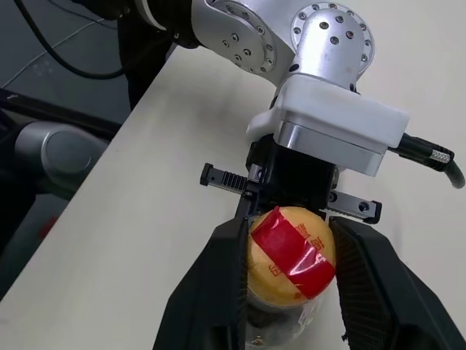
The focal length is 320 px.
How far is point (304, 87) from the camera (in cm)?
12.3
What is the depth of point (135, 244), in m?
0.257
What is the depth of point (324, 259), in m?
0.085
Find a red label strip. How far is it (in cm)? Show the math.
Pixel: (306, 268)
Edge pixels: (263, 221), (325, 287)
Size in the image = √((325 - 263)² + (287 - 221)²) = 91 px
Actual size ≈ 2.4 cm
Distance = focal length × actual size / size in the image = 320 × 2.4 / 91 = 8.4 cm
